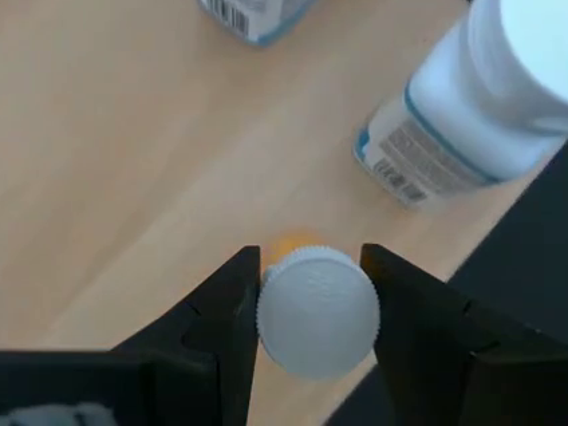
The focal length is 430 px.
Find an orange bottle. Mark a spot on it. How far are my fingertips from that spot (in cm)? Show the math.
Where the fingertips would meet: at (309, 259), depth ≈ 10.9 cm
Orange bottle: at (319, 310), depth ≈ 8.8 cm
Forward = object depth - fingertip depth = 8.8 - 10.9 = -2.1 cm
Right of the fingertips ≈ 0.0 cm
Down from the fingertips ≈ 0.7 cm
Total distance = √(forward² + right² + down²) = √((-2.1)² + 0.0² + 0.7²) = 2.2 cm
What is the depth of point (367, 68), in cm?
16.6
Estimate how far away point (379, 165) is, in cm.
14.4
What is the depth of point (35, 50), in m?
0.16
